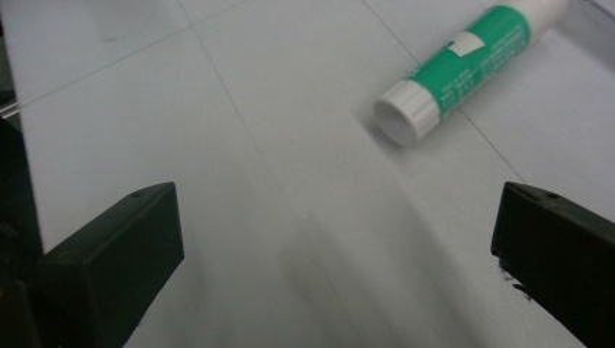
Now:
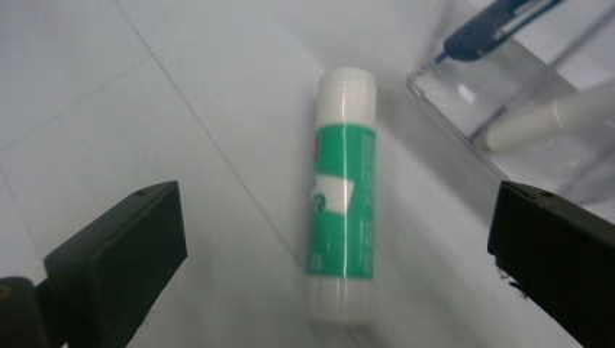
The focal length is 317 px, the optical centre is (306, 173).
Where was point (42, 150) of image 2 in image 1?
[233, 24]
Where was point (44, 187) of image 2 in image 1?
[234, 51]
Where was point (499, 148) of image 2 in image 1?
out of view
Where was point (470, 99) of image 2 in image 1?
out of view
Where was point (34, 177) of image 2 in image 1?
[225, 43]
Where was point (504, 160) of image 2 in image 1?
out of view
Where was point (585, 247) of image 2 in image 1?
on the gripper
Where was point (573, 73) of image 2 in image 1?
out of view
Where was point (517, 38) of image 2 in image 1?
out of view
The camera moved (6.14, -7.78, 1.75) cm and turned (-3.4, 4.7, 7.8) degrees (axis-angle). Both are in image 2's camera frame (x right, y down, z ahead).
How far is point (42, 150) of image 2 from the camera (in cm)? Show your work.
In image 1: (233, 24)
Lens distortion: small
Without the rotation = (233, 24) rotated by (3.4, -4.7, -7.8) degrees = (180, 10)
Disparity in y = 10 − 150 = -140 px
Pixels from centre = 10 − 173 = -163 px
Depth = (focal length × move down − pixels from centre × move ahead) / disparity = (317 × (-7.78) − (-163) × 1.75) / (-140) = (-2466.26 − (-285.25)) / (-140) = -2181.01 / (-140) = 15.6 cm
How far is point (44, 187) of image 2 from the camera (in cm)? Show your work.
In image 1: (234, 51)
Lens distortion: small
Without the rotation = (234, 51) rotated by (3.4, -4.7, -7.8) degrees = (186, 39)
Disparity in y = 39 − 187 = -148 px
Pixels from centre = 39 − 173 = -134 px
Depth = (focal length × move down − pixels from centre × move ahead) / disparity = (317 × (-7.78) − (-134) × 1.75) / (-148) = (-2466.26 − (-234.5)) / (-148) = -2231.76 / (-148) = 15.1 cm
